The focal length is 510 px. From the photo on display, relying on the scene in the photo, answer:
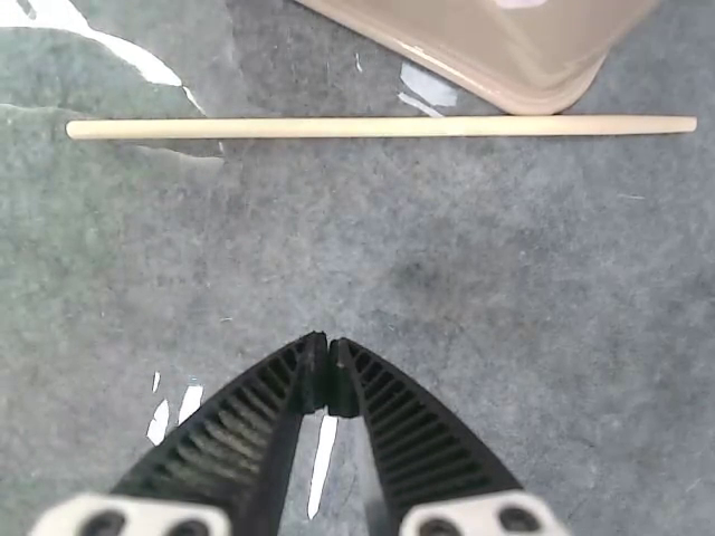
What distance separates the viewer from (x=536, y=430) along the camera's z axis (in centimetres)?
15.7

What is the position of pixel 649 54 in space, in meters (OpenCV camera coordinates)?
(0.089, -0.062, 0.152)

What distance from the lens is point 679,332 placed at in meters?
0.153

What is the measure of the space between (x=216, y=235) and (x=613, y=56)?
0.135m

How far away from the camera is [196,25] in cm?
16.7

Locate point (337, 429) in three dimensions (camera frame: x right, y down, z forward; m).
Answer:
(-0.004, 0.054, 0.164)

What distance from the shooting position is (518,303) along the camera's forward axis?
0.158 meters

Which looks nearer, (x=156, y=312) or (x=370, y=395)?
(x=370, y=395)

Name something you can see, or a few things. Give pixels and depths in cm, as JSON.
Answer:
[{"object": "single chopstick", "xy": [380, 127], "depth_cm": 16.1}]

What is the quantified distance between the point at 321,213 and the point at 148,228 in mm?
58

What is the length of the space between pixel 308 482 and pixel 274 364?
0.068 meters

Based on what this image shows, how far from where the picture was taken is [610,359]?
15.5cm

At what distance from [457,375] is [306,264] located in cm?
5.9

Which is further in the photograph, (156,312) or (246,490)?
(156,312)

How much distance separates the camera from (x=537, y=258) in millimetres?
157

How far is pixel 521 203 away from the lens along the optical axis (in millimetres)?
157

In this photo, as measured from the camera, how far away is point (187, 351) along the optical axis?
16.8 centimetres

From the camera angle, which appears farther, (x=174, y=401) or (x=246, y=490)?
(x=174, y=401)
